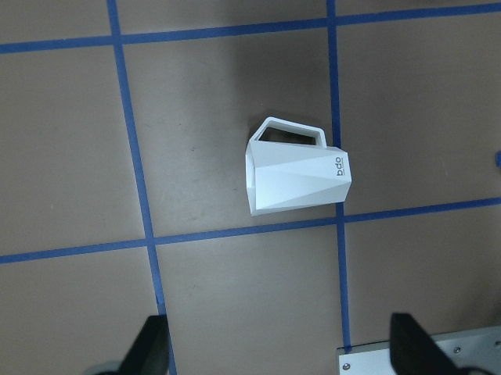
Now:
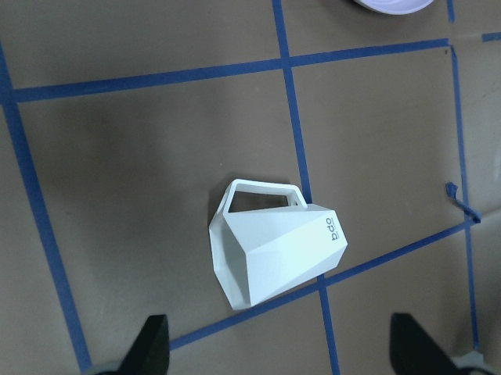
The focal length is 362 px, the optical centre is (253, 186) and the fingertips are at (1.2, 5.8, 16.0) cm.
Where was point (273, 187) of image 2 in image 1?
[301, 127]
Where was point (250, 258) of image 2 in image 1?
[257, 173]
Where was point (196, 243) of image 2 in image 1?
[234, 163]
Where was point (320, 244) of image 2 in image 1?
[325, 176]
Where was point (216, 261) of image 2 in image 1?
[248, 180]
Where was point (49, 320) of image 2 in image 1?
[129, 196]
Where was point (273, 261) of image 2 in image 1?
[279, 180]
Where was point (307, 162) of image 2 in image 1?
[340, 111]
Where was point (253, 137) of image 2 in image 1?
[291, 85]
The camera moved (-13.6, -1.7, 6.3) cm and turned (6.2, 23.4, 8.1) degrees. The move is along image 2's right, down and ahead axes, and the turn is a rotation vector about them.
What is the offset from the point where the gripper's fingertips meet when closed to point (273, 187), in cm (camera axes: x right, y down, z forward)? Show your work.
Same point in image 1: (301, 127)
Lens distortion: small
Corrected for the turn = (301, 127) rotated by (-6.2, -23.4, -8.1) degrees = (145, 170)
Disparity in x = 145 - 273 = -128 px
Pixels from centre = 145 - 253 = -108 px
Depth = (focal length · move right - pixels from centre · move ahead) / disparity = (362 · (-13.6) - (-108) · 6.3) / (-128) = (-4923.2 - (-680.4)) / (-128) = -4242.8 / (-128) = 33.1 cm
Right of the camera = (x - centre x) · depth / focal length = (273 - 253) · 33.1 / 362 = 1.8 cm
Down from the camera = (y - centre y) · depth / focal length = (187 - 186) · 33.1 / 362 = 0.1 cm
From the fingertips = (right, down, depth) - fingertips = (1.8, 0.1, 33.1) - (1.2, 5.8, 16.0) = (0.6, -5.7, 17.1) cm
Is that point where the fingertips would close? no
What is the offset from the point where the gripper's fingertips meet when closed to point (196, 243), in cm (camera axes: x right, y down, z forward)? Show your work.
Same point in image 1: (234, 163)
Lens distortion: small
Corrected for the turn = (234, 163) rotated by (-6.2, -23.4, -8.1) degrees = (73, 217)
Disparity in x = 73 - 196 = -123 px
Pixels from centre = 73 - 253 = -180 px
Depth = (focal length · move right - pixels from centre · move ahead) / disparity = (362 · (-13.6) - (-180) · 6.3) / (-123) = (-4923.2 - (-1134)) / (-123) = -3789.2 / (-123) = 30.8 cm
Right of the camera = (x - centre x) · depth / focal length = (196 - 253) · 30.8 / 362 = -4.8 cm
Down from the camera = (y - centre y) · depth / focal length = (243 - 186) · 30.8 / 362 = 4.8 cm
From the fingertips = (right, down, depth) - fingertips = (-4.8, 4.8, 30.8) - (1.2, 5.8, 16.0) = (-6.0, -1.0, 14.8) cm
Is that point where the fingertips would close? no
